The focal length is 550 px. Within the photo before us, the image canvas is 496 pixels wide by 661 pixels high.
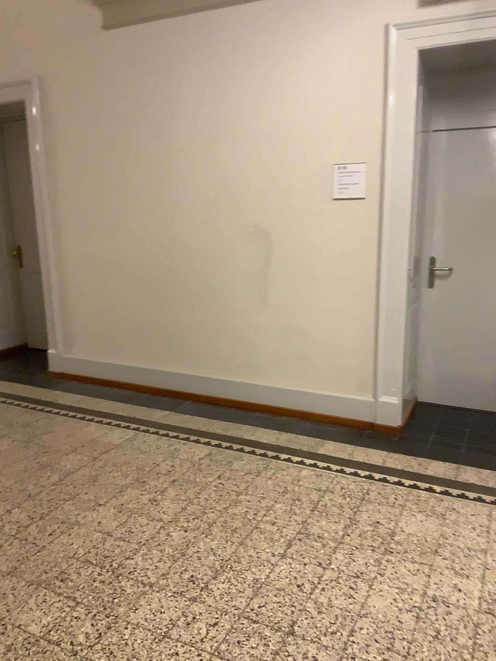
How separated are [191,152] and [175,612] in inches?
117

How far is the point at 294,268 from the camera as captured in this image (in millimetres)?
3779

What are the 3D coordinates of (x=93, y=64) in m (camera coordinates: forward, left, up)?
(4.19, 1.17, 1.97)

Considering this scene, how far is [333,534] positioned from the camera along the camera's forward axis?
8.37 ft

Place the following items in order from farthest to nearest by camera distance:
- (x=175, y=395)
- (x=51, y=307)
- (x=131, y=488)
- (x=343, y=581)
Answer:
1. (x=51, y=307)
2. (x=175, y=395)
3. (x=131, y=488)
4. (x=343, y=581)

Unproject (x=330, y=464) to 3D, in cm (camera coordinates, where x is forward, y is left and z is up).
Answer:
(322, -49, -83)

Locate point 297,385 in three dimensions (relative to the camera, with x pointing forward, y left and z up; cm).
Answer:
(394, -36, -44)

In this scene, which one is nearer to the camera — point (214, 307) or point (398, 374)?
point (398, 374)

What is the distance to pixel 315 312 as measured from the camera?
12.4 feet

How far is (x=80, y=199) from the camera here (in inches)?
178

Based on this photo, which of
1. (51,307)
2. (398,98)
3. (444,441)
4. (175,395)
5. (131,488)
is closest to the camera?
(131,488)

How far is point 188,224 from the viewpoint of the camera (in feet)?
13.4

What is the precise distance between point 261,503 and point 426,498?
86cm

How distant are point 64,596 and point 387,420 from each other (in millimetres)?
2241

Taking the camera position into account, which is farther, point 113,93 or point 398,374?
point 113,93

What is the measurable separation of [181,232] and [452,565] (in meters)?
2.83

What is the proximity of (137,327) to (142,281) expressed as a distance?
0.40 m

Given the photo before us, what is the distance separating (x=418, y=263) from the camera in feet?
12.6

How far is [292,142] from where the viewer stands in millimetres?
3600

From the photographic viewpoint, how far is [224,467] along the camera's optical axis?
3225 millimetres

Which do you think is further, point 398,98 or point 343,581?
point 398,98

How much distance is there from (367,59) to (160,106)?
1523 millimetres

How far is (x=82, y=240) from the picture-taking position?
4594 millimetres
